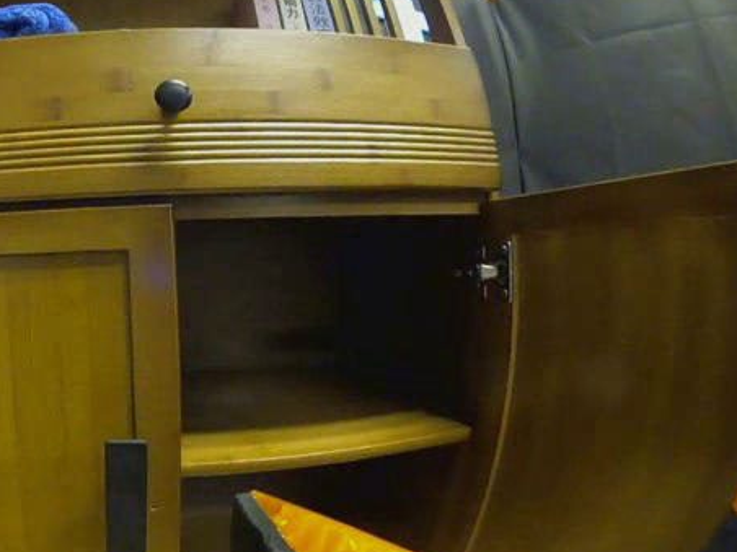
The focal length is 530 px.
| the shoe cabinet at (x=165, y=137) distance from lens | 13 inches |
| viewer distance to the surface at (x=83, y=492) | 13 inches |
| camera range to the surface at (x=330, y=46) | 16 inches |
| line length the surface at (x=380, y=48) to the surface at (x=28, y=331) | 15 inches |
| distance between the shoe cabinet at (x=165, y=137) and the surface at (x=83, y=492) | 12 inches |
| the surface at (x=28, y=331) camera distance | 12 inches |
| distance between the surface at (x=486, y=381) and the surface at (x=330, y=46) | 13 inches |
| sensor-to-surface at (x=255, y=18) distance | 24 inches |
